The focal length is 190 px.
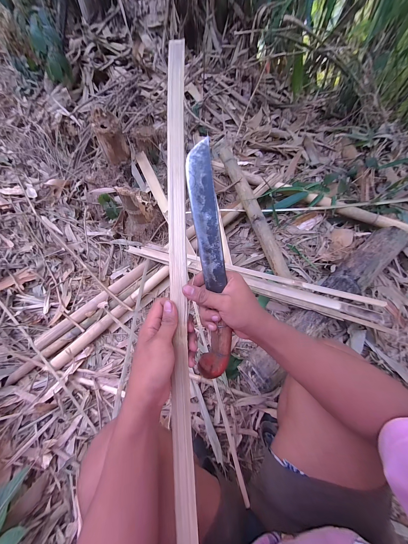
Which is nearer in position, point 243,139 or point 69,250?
point 69,250

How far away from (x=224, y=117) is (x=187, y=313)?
125.7cm

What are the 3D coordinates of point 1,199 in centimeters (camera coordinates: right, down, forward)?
(-110.5, -39.7, 104.0)

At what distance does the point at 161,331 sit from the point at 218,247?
0.137 metres

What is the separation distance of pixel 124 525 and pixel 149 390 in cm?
13.5

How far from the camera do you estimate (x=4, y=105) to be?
5.115 feet

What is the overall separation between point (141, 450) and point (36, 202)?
4.413ft

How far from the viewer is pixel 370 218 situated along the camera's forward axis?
33.07 inches

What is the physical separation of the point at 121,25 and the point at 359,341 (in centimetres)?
214.4

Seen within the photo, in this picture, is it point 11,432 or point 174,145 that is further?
point 11,432

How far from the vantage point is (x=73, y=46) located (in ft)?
3.849

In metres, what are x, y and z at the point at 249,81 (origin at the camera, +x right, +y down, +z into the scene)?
(0.269, -1.135, 1.135)

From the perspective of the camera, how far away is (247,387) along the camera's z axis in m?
0.648

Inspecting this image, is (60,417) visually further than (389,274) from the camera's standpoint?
No

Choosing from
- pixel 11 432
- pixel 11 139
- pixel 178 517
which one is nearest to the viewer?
pixel 178 517

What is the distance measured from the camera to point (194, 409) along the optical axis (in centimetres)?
61.2

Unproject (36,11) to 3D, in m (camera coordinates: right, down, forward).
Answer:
(-1.175, -1.823, 1.333)

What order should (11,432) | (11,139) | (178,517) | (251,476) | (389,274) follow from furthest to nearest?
(11,139) → (389,274) → (11,432) → (251,476) → (178,517)

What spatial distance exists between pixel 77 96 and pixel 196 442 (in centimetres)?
189.2

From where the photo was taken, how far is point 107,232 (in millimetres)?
981

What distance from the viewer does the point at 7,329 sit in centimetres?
75.2

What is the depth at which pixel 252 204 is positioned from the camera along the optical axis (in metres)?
0.850

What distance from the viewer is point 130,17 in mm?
1121
